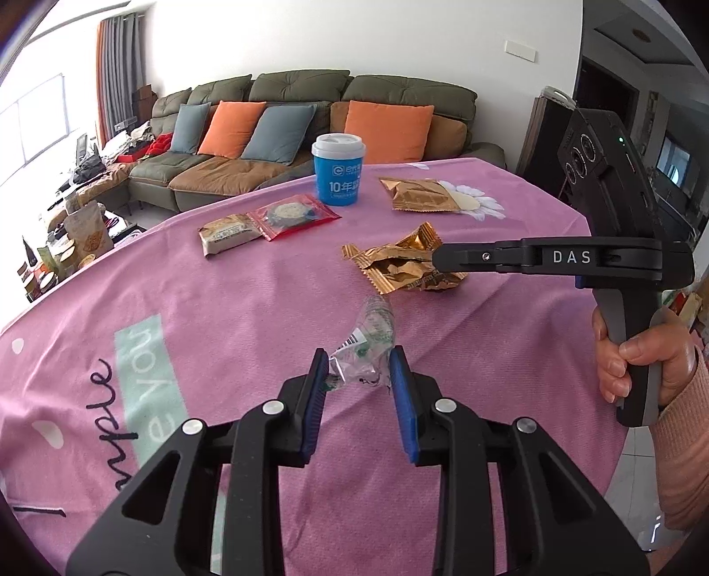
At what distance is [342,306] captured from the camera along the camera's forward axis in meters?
0.182

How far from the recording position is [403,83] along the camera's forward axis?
104.0 cm

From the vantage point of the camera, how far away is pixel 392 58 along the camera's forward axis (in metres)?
1.055

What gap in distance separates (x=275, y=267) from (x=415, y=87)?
1.276 meters

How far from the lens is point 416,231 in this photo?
0.734 feet

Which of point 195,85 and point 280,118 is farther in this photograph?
point 195,85

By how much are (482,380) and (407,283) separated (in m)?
0.078

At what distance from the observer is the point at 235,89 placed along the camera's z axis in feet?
4.376

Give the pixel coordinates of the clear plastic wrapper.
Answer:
(366, 346)

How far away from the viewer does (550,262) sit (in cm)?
9.4

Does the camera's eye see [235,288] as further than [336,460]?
Yes

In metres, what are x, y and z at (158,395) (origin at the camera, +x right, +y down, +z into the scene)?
(-0.118, 0.065, 0.120)

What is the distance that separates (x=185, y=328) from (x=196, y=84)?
103.53 inches

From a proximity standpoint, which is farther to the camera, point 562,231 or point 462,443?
point 562,231

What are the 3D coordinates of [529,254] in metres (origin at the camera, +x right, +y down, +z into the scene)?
(0.077, -0.014, 0.105)

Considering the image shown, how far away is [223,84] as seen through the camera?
1.352 meters

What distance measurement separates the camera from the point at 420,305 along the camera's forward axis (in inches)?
7.34

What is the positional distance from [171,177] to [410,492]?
171.4 cm
